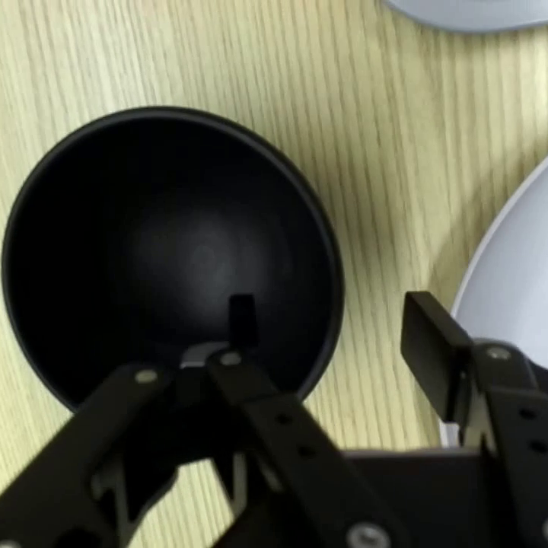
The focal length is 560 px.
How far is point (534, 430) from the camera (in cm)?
8.9
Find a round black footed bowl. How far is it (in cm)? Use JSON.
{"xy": [168, 225], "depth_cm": 23.7}
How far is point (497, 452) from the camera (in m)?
0.09
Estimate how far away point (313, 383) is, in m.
0.18
